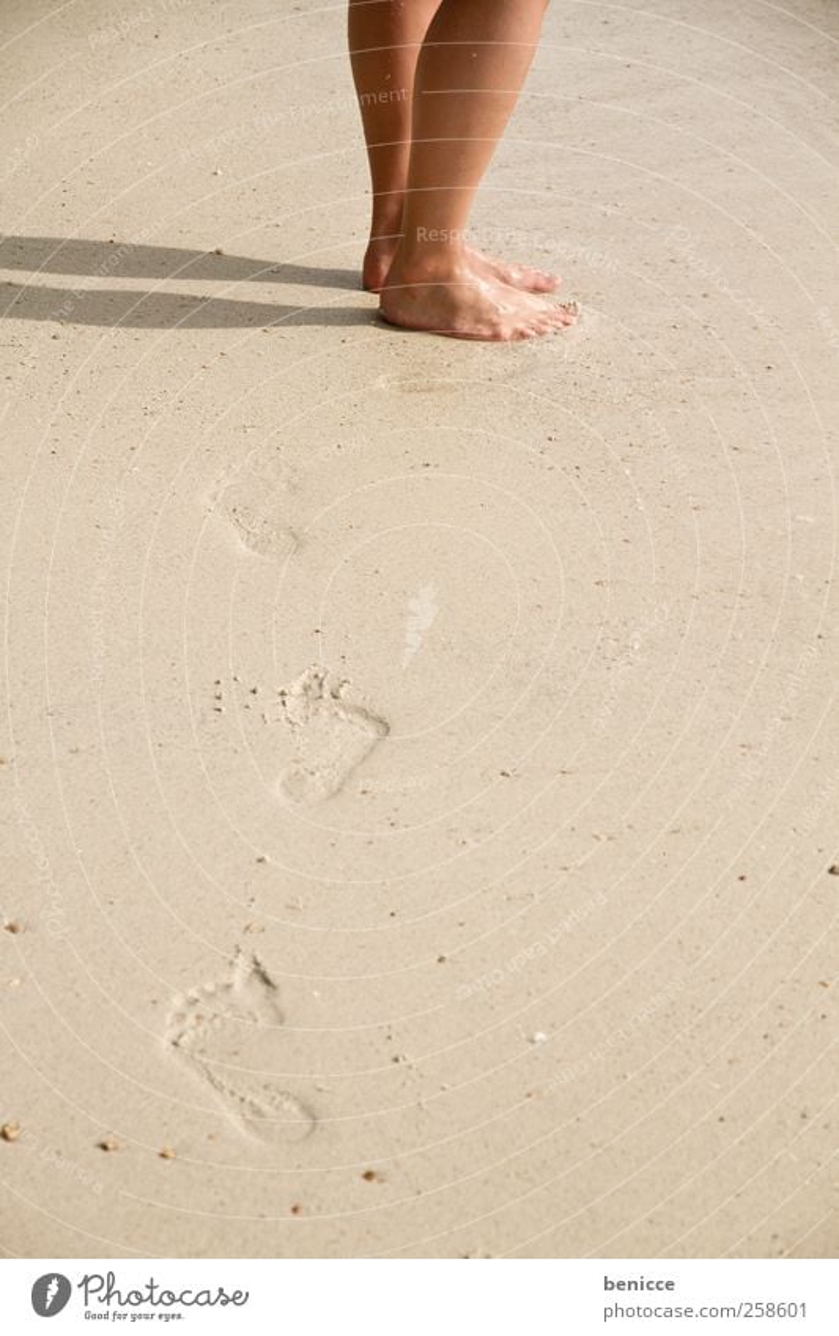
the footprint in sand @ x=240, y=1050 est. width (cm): 10
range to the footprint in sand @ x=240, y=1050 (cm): 270
